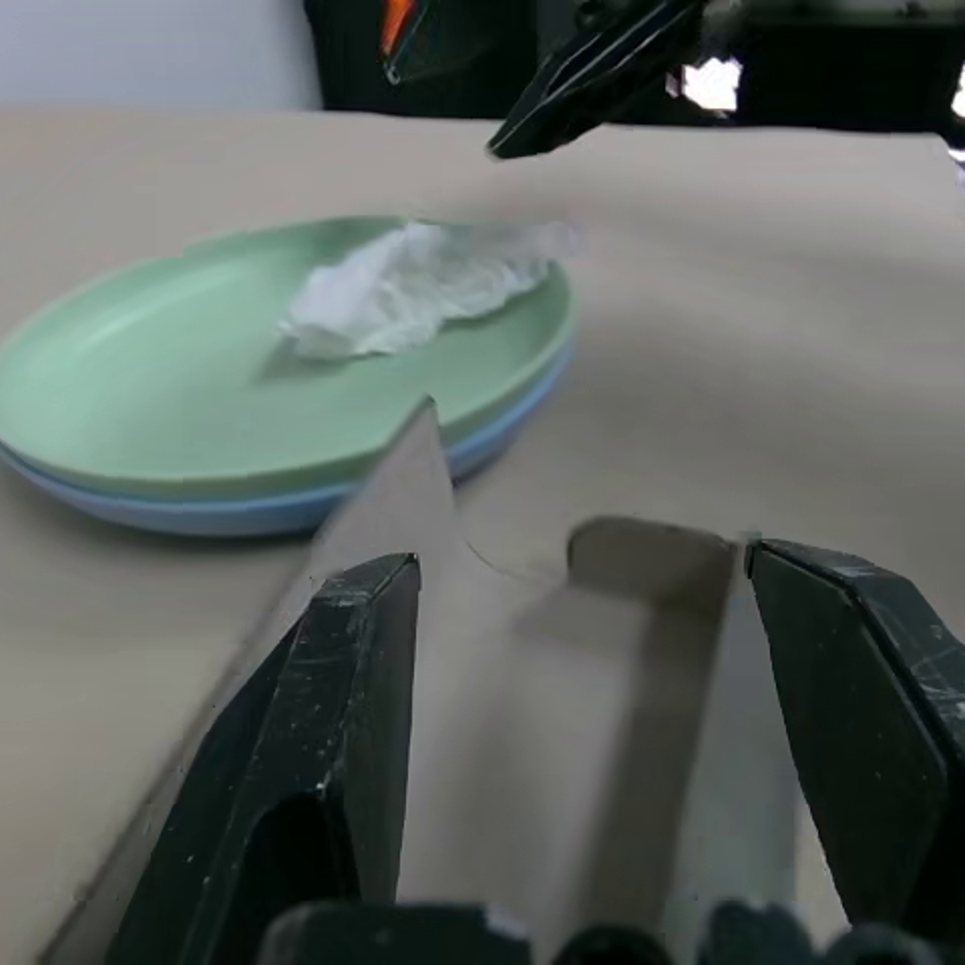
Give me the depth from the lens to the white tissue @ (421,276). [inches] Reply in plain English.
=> From where the picture was taken, the white tissue @ (421,276) is about 12.2 inches away.
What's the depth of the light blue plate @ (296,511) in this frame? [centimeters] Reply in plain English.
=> The light blue plate @ (296,511) appears at a camera distance of 21.0 centimeters.
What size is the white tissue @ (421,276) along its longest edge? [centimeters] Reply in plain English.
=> End to end, the white tissue @ (421,276) spans about 10.5 centimeters.
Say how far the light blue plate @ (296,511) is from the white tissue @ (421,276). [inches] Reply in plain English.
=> From the light blue plate @ (296,511) to the white tissue @ (421,276) it is 5.3 inches.
